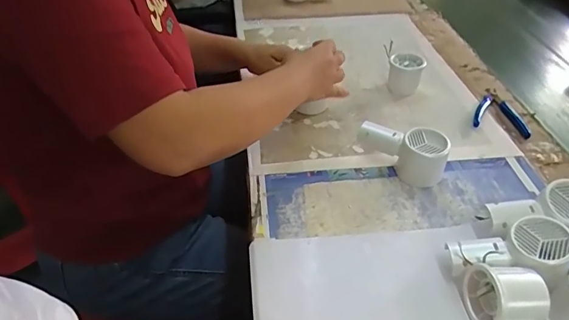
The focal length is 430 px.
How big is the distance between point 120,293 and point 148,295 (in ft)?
0.128

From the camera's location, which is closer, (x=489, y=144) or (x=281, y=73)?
(x=281, y=73)

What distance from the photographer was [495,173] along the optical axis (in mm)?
567

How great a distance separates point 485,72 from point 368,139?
342 mm

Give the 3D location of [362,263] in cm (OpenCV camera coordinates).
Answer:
(8.2, 10.9, 45.3)

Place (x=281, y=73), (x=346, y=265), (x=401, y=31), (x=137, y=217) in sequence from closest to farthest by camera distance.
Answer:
1. (x=346, y=265)
2. (x=281, y=73)
3. (x=137, y=217)
4. (x=401, y=31)

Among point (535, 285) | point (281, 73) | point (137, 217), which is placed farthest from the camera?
point (137, 217)

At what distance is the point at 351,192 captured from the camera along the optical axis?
53.0cm

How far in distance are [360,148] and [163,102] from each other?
11.90 inches

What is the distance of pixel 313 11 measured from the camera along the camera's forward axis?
102.0cm

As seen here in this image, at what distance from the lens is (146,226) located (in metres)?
0.630

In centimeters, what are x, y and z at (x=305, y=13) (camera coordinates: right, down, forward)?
(5.0, -35.0, 102.4)

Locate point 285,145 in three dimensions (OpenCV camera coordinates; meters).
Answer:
(0.001, -0.021, 0.596)

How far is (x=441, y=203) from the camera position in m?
0.522

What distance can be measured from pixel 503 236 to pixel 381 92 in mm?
346

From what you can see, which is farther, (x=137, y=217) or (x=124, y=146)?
(x=137, y=217)

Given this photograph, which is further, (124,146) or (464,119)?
(464,119)

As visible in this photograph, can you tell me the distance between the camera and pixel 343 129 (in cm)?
63.4

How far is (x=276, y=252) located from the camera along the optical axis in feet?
1.527

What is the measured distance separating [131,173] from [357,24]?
57.2cm

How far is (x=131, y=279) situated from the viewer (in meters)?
0.617

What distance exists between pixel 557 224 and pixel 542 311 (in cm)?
9.1

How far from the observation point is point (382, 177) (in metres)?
0.560
